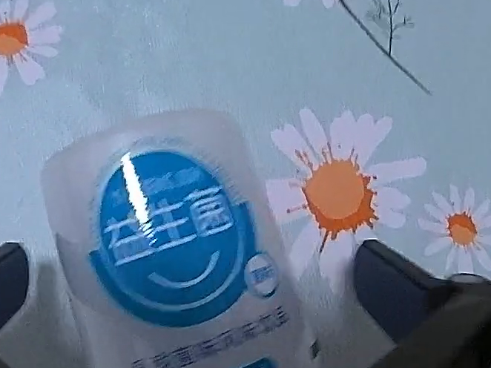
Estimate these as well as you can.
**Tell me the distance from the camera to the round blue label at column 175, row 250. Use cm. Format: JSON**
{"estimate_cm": 11.8}

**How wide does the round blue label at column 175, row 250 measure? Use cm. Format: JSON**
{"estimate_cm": 3.6}

